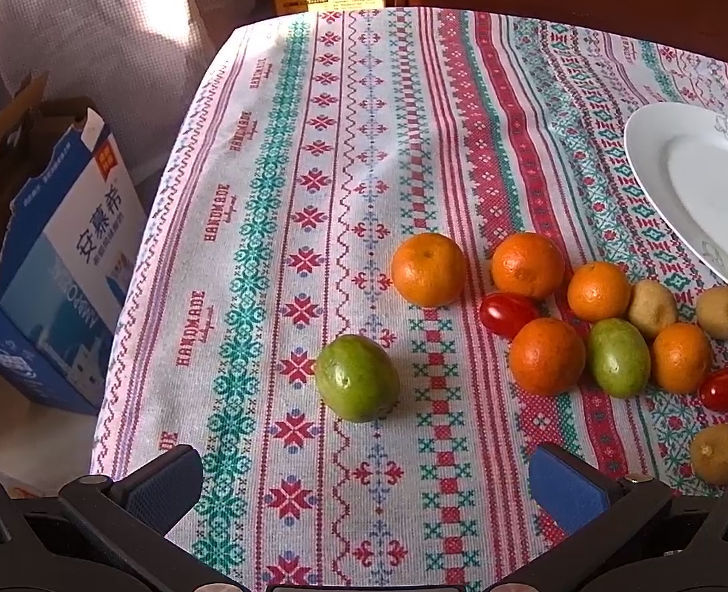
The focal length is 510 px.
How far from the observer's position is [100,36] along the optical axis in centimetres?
43.7

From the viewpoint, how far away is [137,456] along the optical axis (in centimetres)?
17.8

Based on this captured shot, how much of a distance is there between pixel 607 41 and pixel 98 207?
529mm

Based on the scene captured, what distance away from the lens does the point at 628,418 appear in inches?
7.61

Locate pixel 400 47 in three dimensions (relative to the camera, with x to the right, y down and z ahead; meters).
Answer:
(0.029, -0.198, 0.368)

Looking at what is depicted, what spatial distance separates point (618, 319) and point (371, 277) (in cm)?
11.4

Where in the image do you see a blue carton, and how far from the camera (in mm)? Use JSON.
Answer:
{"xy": [49, 264], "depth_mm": 409}

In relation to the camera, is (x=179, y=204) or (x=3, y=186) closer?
(x=179, y=204)

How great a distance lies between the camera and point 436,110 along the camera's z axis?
31.9 cm

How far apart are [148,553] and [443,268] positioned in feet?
0.548

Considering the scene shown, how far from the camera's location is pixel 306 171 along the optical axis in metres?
0.280

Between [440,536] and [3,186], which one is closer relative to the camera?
[440,536]

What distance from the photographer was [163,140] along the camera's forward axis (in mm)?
557

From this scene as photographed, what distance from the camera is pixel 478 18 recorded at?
375 millimetres

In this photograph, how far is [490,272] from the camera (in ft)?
0.787

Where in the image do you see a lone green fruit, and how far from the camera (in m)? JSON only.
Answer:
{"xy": [357, 378], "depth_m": 0.178}

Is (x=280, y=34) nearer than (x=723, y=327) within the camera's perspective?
No

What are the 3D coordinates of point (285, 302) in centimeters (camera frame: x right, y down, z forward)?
(-3.6, 0.3, 22.9)

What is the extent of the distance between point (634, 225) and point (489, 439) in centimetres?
16.1
